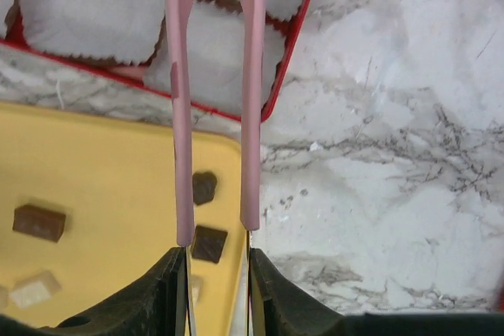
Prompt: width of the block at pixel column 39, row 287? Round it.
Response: roughly 1 inch

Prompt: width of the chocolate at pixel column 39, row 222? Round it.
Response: roughly 1 inch

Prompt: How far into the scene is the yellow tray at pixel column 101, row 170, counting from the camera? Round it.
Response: roughly 10 inches

